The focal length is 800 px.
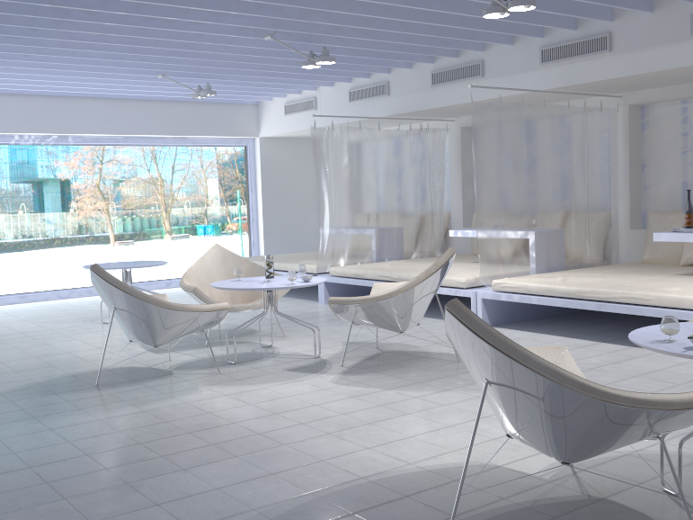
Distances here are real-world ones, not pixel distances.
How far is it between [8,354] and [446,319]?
14.8 feet

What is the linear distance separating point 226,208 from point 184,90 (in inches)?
136

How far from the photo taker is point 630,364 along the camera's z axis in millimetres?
5058

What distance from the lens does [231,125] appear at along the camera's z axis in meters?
10.8

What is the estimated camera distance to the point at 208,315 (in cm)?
498

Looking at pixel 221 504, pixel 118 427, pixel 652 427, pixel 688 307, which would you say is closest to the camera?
pixel 652 427

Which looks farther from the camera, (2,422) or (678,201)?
(678,201)

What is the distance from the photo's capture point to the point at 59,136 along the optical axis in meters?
9.54

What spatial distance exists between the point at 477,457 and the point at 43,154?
932 cm

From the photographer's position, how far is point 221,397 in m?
4.53

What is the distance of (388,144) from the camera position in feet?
29.2

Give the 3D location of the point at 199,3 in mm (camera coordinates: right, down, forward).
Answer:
(-1016, -1780, 5473)

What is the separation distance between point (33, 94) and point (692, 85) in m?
7.02

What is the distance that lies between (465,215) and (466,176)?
0.46 meters

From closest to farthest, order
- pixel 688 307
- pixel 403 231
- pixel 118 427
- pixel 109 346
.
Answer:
pixel 118 427 → pixel 688 307 → pixel 109 346 → pixel 403 231

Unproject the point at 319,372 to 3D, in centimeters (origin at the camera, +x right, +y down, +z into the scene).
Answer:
(-17, 72, 509)

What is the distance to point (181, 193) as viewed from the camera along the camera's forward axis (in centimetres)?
1232

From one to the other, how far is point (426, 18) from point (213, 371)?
321 cm

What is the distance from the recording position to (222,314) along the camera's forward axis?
5075 millimetres

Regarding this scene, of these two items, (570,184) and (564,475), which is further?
(570,184)

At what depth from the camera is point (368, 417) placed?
4.02 metres

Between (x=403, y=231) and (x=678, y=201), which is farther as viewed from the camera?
(x=403, y=231)

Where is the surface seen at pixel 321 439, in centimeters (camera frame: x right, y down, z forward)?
(-12, 83, 368)
